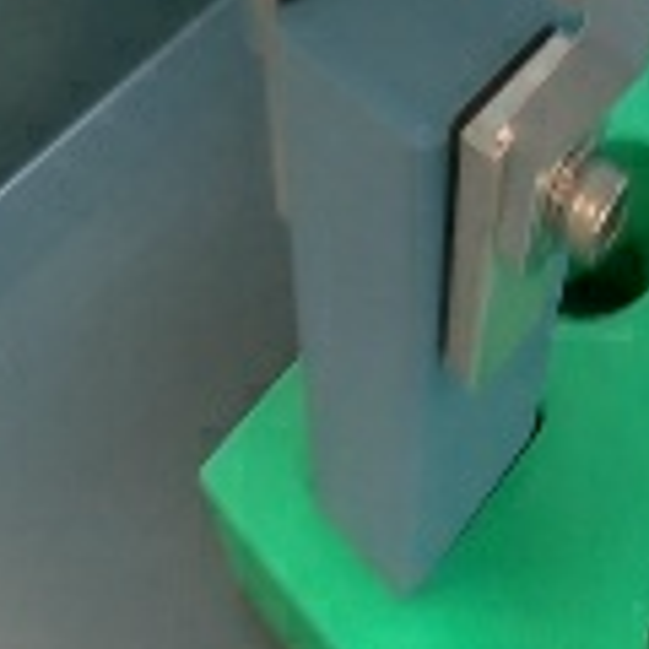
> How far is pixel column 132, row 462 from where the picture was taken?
I'd estimate 26.5 centimetres.
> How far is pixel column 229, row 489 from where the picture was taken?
I'd estimate 20.4 centimetres.
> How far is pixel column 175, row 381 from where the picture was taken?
I'd estimate 27.7 centimetres.
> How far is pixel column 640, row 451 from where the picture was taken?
I'd estimate 19.9 centimetres.
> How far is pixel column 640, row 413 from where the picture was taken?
I'd estimate 20.3 centimetres.
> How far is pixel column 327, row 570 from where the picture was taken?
I'd estimate 19.2 centimetres.
